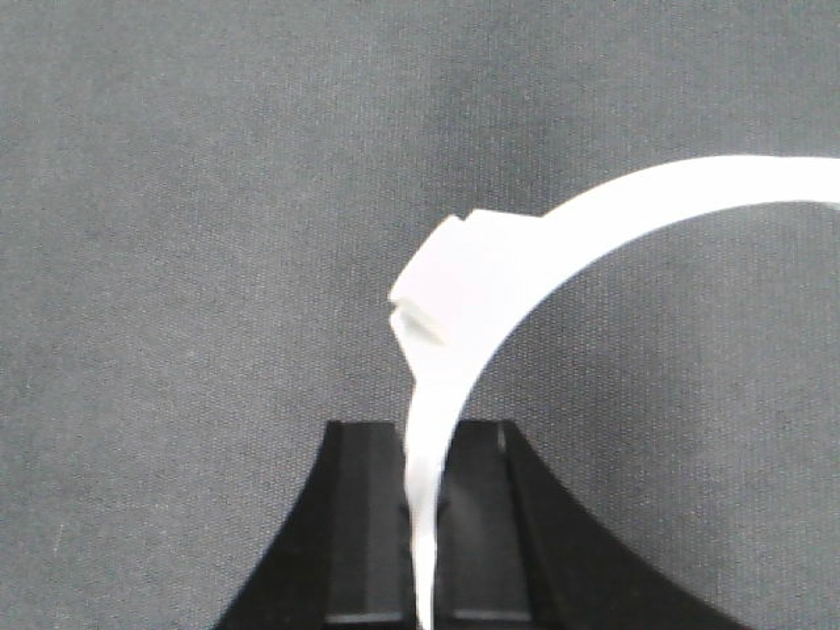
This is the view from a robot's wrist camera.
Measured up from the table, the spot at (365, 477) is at 0.189m.
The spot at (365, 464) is 0.186m above the table.
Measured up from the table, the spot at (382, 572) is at 0.205m.
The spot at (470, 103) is 0.000m above the table.
